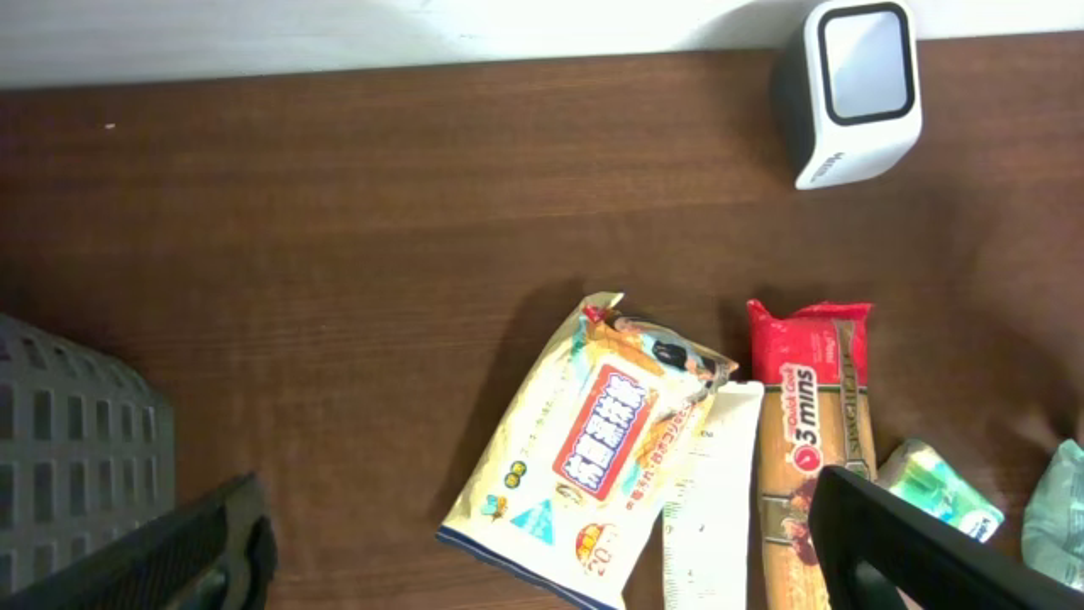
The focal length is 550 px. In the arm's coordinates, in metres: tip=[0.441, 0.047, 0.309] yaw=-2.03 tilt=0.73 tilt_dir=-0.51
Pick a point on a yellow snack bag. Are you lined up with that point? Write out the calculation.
Yellow snack bag: at (585, 448)
Spot straight below the gripper: (522, 469)
Gap right in the image ≈ 0.042 m
Gap up in the image ≈ 0.014 m
Image right, in the arm's axes = (cos(yaw), sin(yaw)) = (cos(-2.03), sin(-2.03)) = (-0.443, -0.896)
Image up, in the arm's axes = (-sin(yaw), cos(yaw)) = (0.896, -0.443)
Move = gap right * image right + gap up * image up = 0.042 * (-0.443, -0.896) + 0.014 * (0.896, -0.443) = (-0.006, -0.044) m
New position = tip + move = (0.441, 0.047) + (-0.006, -0.044) = (0.435, 0.003) m
Length of the move = sqrt((-0.006)^2 + (-0.044)^2) = 0.044 m
Lined up (within 0.02 m)? 0.044 >= 0.02, so no
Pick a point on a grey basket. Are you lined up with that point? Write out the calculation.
Grey basket: at (77, 458)
Spot straight below the gripper: (522, 469)
Gap right in the image ≈ -0.235 m
Gap up in the image ≈ 0.004 m
Image right, in the arm's axes = (cos(yaw), sin(yaw)) = (cos(-2.03), sin(-2.03)) = (-0.443, -0.896)
Image up, in the arm's axes = (-sin(yaw), cos(yaw)) = (0.896, -0.443)
Move = gap right * image right + gap up * image up = -0.235 * (-0.443, -0.896) + 0.004 * (0.896, -0.443) = (0.108, 0.209) m
New position = tip + move = (0.441, 0.047) + (0.108, 0.209) = (0.549, 0.256) m
Length of the move = sqrt(0.108^2 + 0.209^2) = 0.235 m
Lined up (within 0.02 m)? 0.235 >= 0.02, so no
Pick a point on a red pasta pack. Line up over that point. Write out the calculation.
Red pasta pack: at (813, 443)
Spot straight below the gripper: (522, 469)
Gap right in the image ≈ 0.203 m
Gap up in the image ≈ 0.019 m
Image right, in the arm's axes = (cos(yaw), sin(yaw)) = (cos(-2.03), sin(-2.03)) = (-0.443, -0.896)
Image up, in the arm's axes = (-sin(yaw), cos(yaw)) = (0.896, -0.443)
Move = gap right * image right + gap up * image up = 0.203 * (-0.443, -0.896) + 0.019 * (0.896, -0.443) = (-0.073, -0.190) m
New position = tip + move = (0.441, 0.047) + (-0.073, -0.190) = (0.368, -0.143) m
Length of the move = sqrt((-0.073)^2 + (-0.190)^2) = 0.204 m
Lined up before moving (within 0.02 m)? 0.204 >= 0.02, so no
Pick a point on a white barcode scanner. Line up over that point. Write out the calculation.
White barcode scanner: at (856, 85)
Spot straight below the gripper: (522, 469)
Gap right in the image ≈ 0.247 m
Gap up in the image ≈ 0.279 m
Image right, in the arm's axes = (cos(yaw), sin(yaw)) = (cos(-2.03), sin(-2.03)) = (-0.443, -0.896)
Image up, in the arm's axes = (-sin(yaw), cos(yaw)) = (0.896, -0.443)
Move = gap right * image right + gap up * image up = 0.247 * (-0.443, -0.896) + 0.279 * (0.896, -0.443) = (0.141, -0.345) m
New position = tip + move = (0.441, 0.047) + (0.141, -0.345) = (0.582, -0.298) m
Length of the move = sqrt(0.141^2 + (-0.345)^2) = 0.373 m
Lined up before moving (within 0.02 m)? 0.373 >= 0.02, so no
